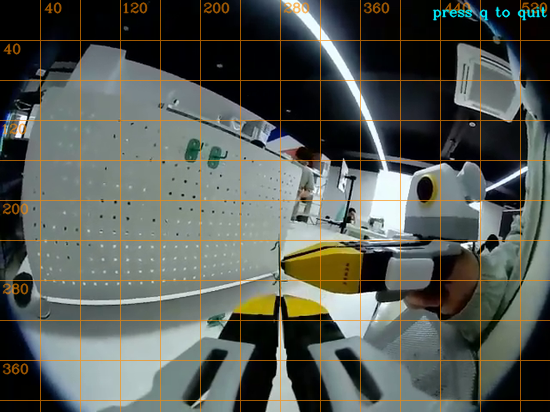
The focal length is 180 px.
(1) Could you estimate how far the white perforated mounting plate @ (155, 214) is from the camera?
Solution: 26.9 centimetres
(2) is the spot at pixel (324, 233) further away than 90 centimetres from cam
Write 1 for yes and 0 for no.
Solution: 1
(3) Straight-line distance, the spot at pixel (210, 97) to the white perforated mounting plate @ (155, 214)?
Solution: 311.4 centimetres
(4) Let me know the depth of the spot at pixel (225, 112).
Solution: 284.0 centimetres
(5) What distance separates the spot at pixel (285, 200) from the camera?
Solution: 55.5 centimetres
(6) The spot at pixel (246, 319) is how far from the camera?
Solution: 7.3 centimetres
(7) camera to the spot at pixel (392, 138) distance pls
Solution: 326.3 centimetres
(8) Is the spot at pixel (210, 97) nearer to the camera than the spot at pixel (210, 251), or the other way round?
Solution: the spot at pixel (210, 251)
